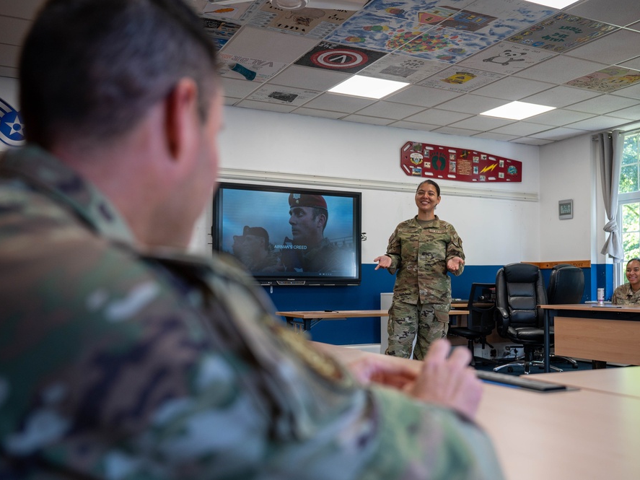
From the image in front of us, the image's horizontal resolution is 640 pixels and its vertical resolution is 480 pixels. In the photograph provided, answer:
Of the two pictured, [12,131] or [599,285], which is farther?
[599,285]

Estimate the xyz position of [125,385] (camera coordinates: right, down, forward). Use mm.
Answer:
(-113, 84, 355)

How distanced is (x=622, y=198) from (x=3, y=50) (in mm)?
7195

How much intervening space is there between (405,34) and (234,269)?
16.1 feet

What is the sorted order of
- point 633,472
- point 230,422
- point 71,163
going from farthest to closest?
1. point 633,472
2. point 71,163
3. point 230,422

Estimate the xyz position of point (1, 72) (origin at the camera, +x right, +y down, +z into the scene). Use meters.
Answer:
(-3.02, -1.59, 5.83)

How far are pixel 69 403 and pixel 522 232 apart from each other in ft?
29.1

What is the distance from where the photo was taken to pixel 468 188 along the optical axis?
8.29 m

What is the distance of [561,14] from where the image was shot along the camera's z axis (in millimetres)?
4562

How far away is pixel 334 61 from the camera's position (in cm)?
558

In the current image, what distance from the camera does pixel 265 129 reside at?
281 inches

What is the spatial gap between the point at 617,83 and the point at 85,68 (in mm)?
6595

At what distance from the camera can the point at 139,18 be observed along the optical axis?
20.1 inches

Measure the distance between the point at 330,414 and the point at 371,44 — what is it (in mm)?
5124

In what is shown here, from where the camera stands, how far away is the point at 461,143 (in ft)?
27.1

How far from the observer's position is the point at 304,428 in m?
0.38

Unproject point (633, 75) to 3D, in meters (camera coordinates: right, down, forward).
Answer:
(3.02, -1.58, 5.86)

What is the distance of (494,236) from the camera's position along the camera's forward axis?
27.8 ft

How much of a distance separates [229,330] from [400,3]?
445cm

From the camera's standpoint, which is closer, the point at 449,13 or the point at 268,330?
the point at 268,330

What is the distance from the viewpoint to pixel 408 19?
4.68m

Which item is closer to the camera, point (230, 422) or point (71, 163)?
point (230, 422)

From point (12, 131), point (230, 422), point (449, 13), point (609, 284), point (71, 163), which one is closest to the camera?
point (230, 422)
